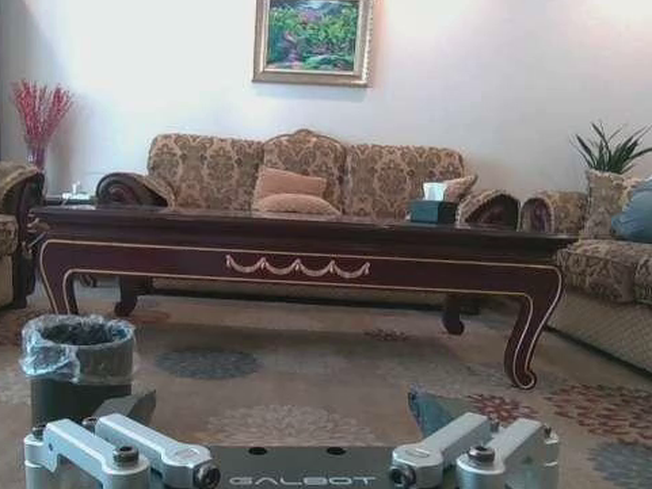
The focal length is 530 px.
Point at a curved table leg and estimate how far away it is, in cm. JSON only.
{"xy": [540, 301], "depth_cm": 169.2}
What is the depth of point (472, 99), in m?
3.64
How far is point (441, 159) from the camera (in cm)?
341.3
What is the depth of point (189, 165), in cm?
348.2
